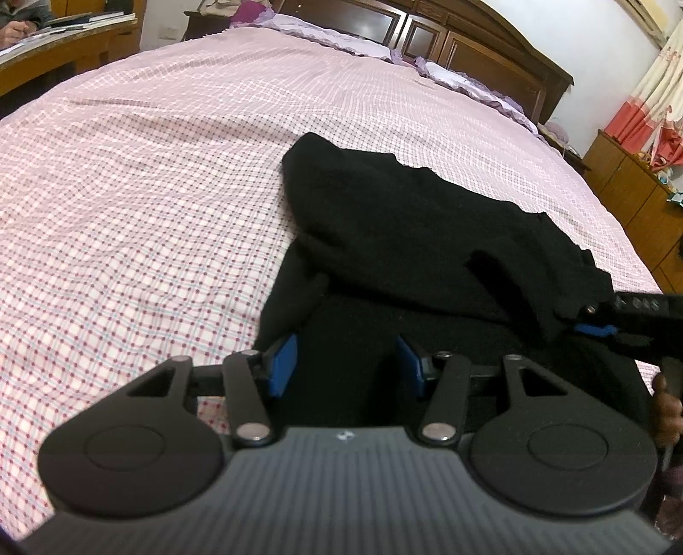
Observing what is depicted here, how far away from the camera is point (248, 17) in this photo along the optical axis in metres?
1.224

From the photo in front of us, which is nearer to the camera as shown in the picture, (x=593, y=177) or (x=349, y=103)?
(x=349, y=103)

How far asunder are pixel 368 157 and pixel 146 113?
0.841 feet

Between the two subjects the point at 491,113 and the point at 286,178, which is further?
the point at 491,113

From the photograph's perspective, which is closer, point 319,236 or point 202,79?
point 319,236

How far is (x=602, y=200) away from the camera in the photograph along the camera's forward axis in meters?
1.681

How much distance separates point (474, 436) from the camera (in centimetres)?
5.7

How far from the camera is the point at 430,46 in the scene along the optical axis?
152.2cm

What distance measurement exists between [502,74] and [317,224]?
6.743 feet

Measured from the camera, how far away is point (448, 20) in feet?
4.693

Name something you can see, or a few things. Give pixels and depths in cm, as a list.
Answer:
- bed (149,179): 23.0 cm
- headboard (427,38): 149.6 cm
- black garment (406,238): 24.0 cm

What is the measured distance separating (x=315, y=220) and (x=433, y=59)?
1.877m

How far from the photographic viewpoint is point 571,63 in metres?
1.459

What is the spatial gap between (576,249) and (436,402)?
454 millimetres

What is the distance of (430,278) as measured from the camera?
0.701 ft

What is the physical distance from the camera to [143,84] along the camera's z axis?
37.0 centimetres

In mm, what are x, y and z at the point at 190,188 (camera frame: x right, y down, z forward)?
(-127, -65, 236)

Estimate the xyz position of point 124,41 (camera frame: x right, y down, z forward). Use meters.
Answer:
(-1.512, -1.545, 1.358)
